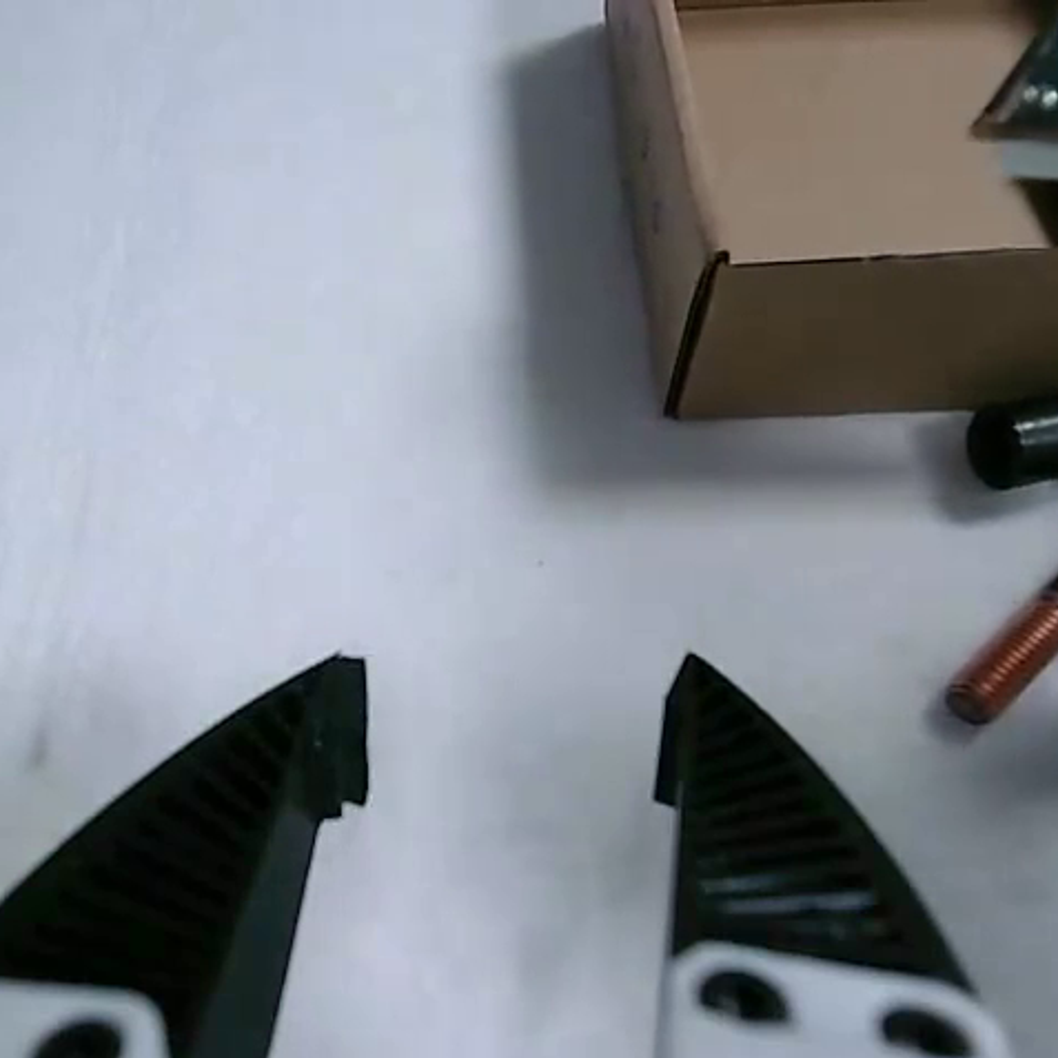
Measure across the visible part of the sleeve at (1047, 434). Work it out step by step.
Physical size ≈ 1.6 cm
Opposite edges: (1040, 399), (1056, 478)
Size in pixels = √((1056 − 1040)² + (478 − 399)²) = 81 px
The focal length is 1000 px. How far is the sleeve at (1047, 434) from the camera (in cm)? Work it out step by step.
Distance from the camera = focal length × physical size / size in pixels = 1000 × 1.6 / 81 = 19.8 cm
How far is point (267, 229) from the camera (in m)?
0.266
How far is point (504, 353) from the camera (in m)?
0.240
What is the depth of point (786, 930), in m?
0.083
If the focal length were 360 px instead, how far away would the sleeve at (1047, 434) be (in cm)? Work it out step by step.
Distance from the camera = focal length × physical size / size in pixels = 360 × 1.6 / 81 = 7.1 cm
